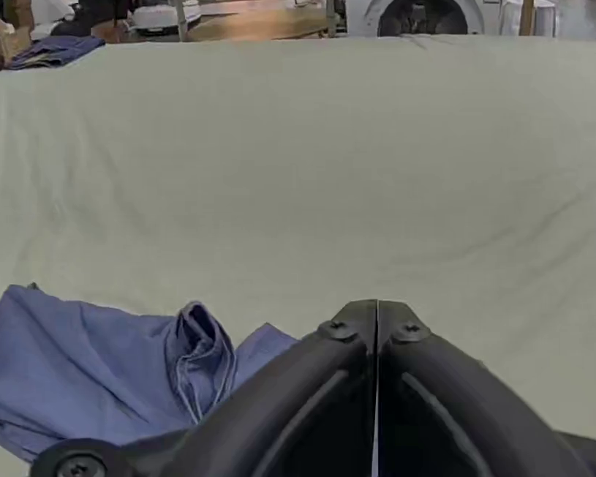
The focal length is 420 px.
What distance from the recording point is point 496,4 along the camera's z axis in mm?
1194

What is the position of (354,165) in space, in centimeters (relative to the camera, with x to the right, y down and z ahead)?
(7.0, -9.0, 50.9)

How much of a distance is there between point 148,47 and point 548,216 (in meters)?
1.167

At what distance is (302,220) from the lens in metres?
0.436

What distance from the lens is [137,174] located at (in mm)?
536

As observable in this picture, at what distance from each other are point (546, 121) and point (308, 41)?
2.338 feet

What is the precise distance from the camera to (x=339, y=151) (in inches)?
21.22

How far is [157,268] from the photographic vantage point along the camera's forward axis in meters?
0.399

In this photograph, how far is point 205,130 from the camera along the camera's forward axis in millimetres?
623

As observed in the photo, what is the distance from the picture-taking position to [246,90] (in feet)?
2.469

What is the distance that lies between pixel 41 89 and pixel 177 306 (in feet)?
2.737

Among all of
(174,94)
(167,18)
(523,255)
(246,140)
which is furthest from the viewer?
(167,18)

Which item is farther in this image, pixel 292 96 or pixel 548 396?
pixel 292 96

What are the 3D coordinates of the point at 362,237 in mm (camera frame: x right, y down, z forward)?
(62, 0, 407)

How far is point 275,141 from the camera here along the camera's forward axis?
57.6 centimetres

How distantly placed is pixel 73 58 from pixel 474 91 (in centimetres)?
109.9

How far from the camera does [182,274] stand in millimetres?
391

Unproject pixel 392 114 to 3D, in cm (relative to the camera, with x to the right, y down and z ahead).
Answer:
(14.6, -19.0, 61.3)

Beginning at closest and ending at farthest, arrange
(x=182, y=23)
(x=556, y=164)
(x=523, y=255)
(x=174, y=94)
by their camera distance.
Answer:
1. (x=523, y=255)
2. (x=556, y=164)
3. (x=174, y=94)
4. (x=182, y=23)

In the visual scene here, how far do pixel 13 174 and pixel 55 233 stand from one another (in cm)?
21.2

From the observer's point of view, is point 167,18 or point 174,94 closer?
point 174,94

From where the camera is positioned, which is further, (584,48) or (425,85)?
(584,48)

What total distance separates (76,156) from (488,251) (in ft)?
1.913
